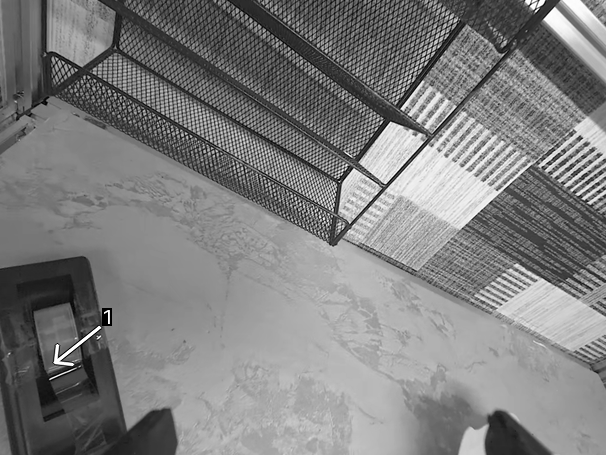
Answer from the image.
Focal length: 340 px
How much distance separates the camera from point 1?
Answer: 8.7 inches
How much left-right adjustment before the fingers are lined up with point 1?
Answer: Left: 6.9 inches
